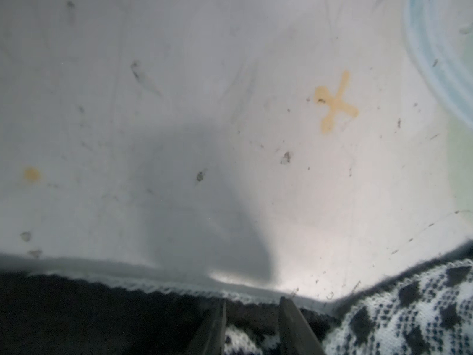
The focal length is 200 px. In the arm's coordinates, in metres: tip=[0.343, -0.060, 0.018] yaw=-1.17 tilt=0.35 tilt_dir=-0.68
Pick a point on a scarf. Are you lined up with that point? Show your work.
Scarf: pixel (435, 307)
Where the gripper would land: (250, 297)
Gap right in the picture ~ 0.135 m
Gap up in the picture ~ -0.040 m
Picture right, in the arm's axes = (cos(yaw), sin(yaw)) = (cos(-1.17), sin(-1.17)) = (0.390, -0.921)
Picture up, in the arm's axes = (-sin(yaw), cos(yaw)) = (0.921, 0.390)
Move = gap right * picture right + gap up * picture up = 0.135 * (0.390, -0.921) + (-0.040) * (0.921, 0.390) = (0.016, -0.140) m
Goal = tip + move = (0.343, -0.060) + (0.016, -0.140) = (0.359, -0.200) m
Distance to move = sqrt(0.016**2 + (-0.140)**2) = 0.141 m
Lined up (within 0.02 m)? 0.141 >= 0.02, so no
